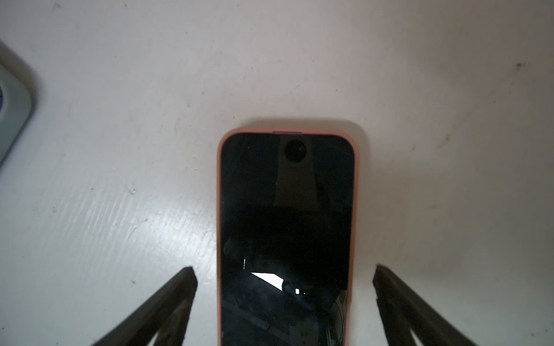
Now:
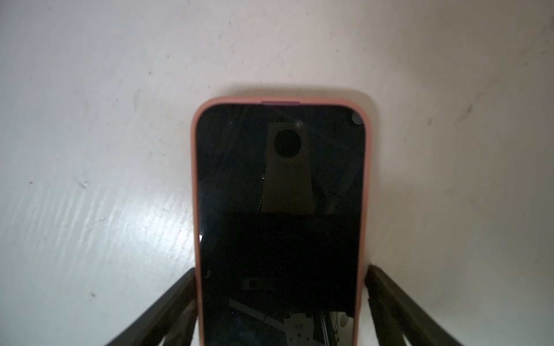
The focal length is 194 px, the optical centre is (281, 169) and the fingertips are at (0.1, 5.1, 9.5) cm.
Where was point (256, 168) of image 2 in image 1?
[270, 176]
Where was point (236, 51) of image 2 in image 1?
[256, 89]
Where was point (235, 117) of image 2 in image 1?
[253, 140]
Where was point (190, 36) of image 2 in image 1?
[220, 78]
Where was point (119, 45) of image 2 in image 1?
[166, 84]
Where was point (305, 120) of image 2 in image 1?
[309, 136]
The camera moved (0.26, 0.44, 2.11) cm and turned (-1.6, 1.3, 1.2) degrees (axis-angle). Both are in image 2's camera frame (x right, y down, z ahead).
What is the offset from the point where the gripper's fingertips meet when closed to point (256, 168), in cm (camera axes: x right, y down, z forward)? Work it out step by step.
Same point in image 1: (270, 176)
Lens distortion: small
Corrected for the turn = (270, 176) rotated by (1.6, -1.3, -1.2) degrees = (266, 171)
Shift in x = 266 - 256 = 10 px
Pixels from centre = 266 - 281 = -15 px
Depth = (focal length * move right - pixels from centre * move ahead) / shift = (194 * 0.26 - (-15) * 2.11) / 10 = (50.44 - (-31.65)) / 10 = 82.09 / 10 = 8.2 cm
Right of the camera = (x - centre x) * depth / focal length = (256 - 281) * 8.2 / 194 = -1.1 cm
Down from the camera = (y - centre y) * depth / focal length = (168 - 169) * 8.2 / 194 = 0.0 cm
From the fingertips = (right, down, depth) - fingertips = (-1.1, 0.0, 8.2) - (0.1, 5.1, 9.5) = (-1.2, -5.1, -1.3) cm
Between the fingers? no
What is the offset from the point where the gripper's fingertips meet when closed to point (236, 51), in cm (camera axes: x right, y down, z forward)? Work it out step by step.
Same point in image 1: (256, 89)
Lens distortion: small
Corrected for the turn = (256, 89) rotated by (1.6, -1.3, -1.2) degrees = (249, 83)
Shift in y = 83 - 51 = 32 px
Pixels from centre = 83 - 169 = -86 px
Depth = (focal length * move down - pixels from centre * move ahead) / shift = (194 * 0.44 - (-86) * 2.11) / 32 = (85.36 - (-181.46)) / 32 = 266.82 / 32 = 8.3 cm
Right of the camera: about -1.9 cm
Down from the camera: about -4.7 cm
From the fingertips = (right, down, depth) - fingertips = (-1.9, -4.7, 8.3) - (0.1, 5.1, 9.5) = (-2.0, -9.8, -1.2) cm
Between the fingers? no
